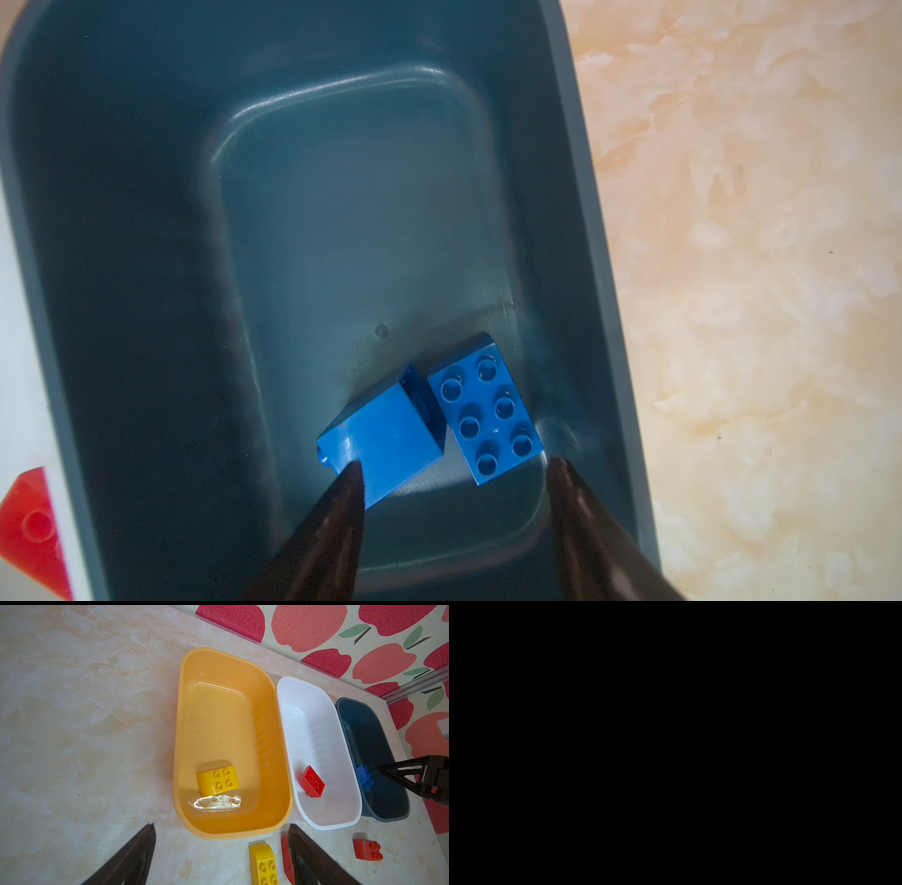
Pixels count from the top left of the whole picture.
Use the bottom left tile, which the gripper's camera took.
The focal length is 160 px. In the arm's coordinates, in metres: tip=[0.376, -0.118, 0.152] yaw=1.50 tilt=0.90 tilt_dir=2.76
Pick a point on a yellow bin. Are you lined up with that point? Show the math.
Yellow bin: at (219, 713)
Where the gripper would land if lowered straight down: (191, 822)
Error right in the picture: about 0.051 m
Error up in the picture: about 0.162 m
Picture right, in the arm's axes = (cos(yaw), sin(yaw)) = (cos(1.50), sin(1.50)) = (0.071, 0.997)
Picture up, in the arm's axes = (-sin(yaw), cos(yaw)) = (-0.997, 0.071)
Move = error right * picture right + error up * picture up = 0.051 * (0.071, 0.997) + 0.162 * (-0.997, 0.071) = (-0.158, 0.062) m
Goal = tip + move = (0.376, -0.118) + (-0.158, 0.062) = (0.218, -0.056) m
Distance to move = sqrt((-0.158)^2 + 0.062^2) = 0.170 m
Lined up (within 0.02 m)? 0.170 >= 0.02, so no
